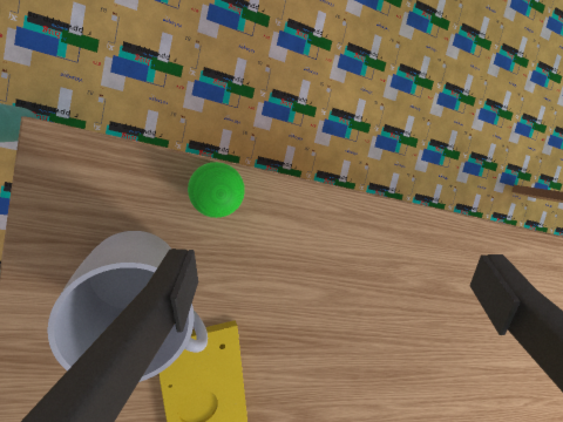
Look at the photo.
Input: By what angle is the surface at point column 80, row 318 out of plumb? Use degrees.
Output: 3°
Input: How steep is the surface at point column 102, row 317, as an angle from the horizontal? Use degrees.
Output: 85°
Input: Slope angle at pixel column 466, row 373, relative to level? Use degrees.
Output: 0°
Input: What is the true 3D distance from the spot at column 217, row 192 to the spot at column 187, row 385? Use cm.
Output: 22.6 cm
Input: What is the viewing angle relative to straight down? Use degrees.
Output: 22°
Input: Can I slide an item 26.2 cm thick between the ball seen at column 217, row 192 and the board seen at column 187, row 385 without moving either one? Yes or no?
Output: No
